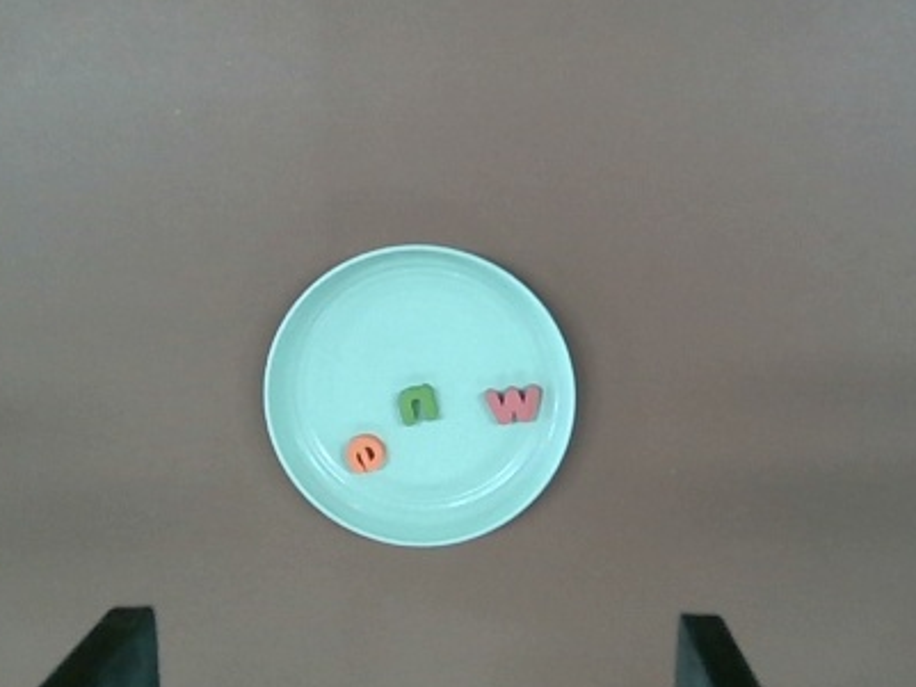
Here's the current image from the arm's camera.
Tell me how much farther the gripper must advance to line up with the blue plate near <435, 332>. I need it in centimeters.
41.4 cm
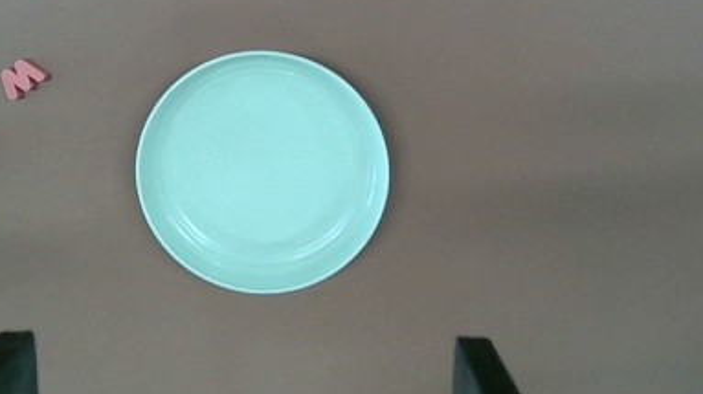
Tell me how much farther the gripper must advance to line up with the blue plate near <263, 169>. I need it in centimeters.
40.9 cm
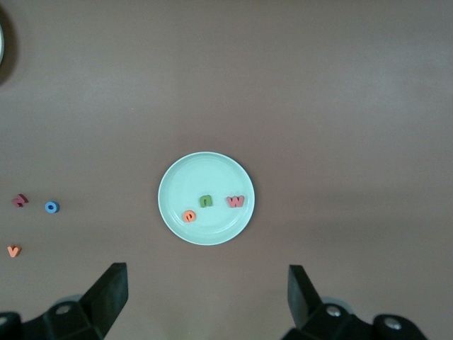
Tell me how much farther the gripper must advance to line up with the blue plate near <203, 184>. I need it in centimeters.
41.5 cm
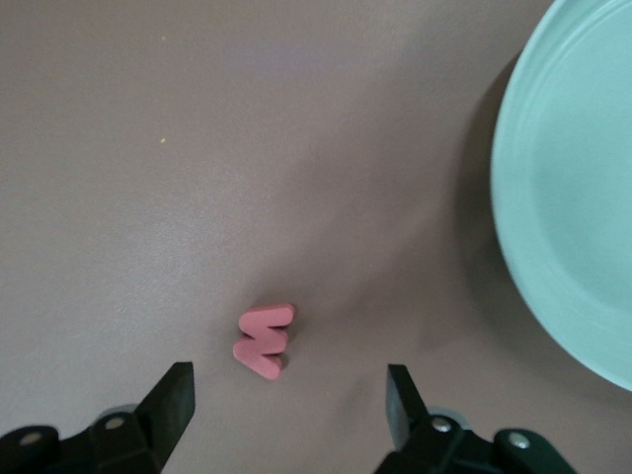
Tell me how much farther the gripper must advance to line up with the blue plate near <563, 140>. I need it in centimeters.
1.3 cm
